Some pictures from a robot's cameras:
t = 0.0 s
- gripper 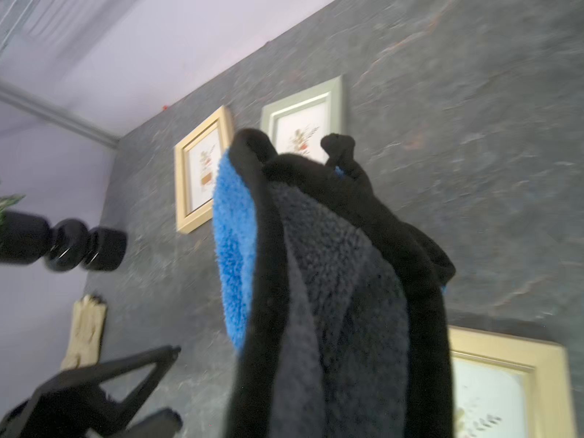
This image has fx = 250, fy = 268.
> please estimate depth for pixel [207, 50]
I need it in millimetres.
about 530 mm
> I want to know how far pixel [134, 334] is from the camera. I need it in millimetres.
about 485 mm
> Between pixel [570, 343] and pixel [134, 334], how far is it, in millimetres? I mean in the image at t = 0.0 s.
about 606 mm
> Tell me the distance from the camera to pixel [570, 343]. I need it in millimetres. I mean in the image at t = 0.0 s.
about 178 mm
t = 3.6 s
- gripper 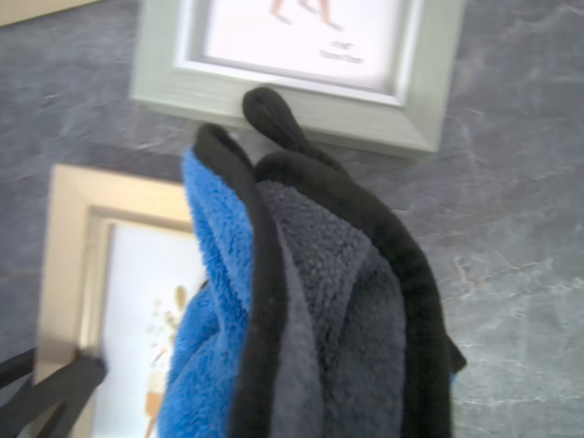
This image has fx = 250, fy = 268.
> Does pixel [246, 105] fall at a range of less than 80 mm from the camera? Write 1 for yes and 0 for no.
0
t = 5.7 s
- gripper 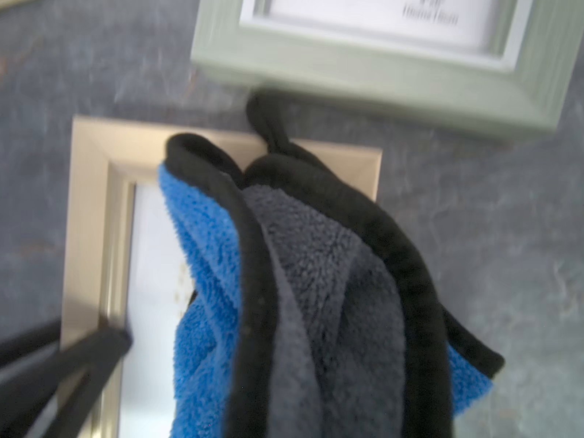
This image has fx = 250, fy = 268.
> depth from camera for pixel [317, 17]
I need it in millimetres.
about 104 mm
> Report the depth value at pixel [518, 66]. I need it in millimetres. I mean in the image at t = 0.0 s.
about 243 mm
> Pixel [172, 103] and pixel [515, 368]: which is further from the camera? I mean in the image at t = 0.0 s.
pixel [172, 103]
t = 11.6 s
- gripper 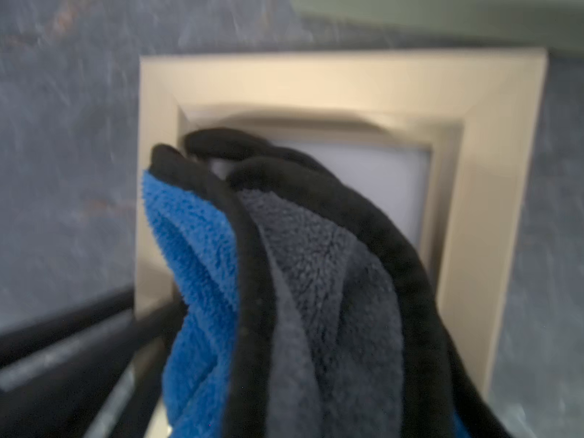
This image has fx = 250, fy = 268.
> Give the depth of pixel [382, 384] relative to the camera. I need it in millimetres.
about 59 mm
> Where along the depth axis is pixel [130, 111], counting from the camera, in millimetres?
about 138 mm
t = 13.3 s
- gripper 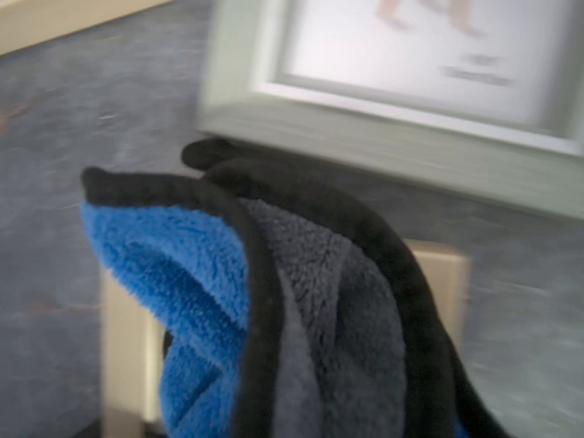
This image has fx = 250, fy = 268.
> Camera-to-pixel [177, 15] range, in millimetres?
about 117 mm
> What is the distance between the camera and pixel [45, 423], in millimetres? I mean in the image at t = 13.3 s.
about 162 mm
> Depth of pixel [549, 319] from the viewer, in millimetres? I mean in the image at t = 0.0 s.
about 188 mm
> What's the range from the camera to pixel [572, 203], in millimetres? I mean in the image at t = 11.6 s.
about 77 mm
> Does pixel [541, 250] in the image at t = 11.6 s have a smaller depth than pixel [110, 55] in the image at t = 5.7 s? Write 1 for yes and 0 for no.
1
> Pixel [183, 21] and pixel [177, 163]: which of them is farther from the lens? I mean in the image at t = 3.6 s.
pixel [177, 163]
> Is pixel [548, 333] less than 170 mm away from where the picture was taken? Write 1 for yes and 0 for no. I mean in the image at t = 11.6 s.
1
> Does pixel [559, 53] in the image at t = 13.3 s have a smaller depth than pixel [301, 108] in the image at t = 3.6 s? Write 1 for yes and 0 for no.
1
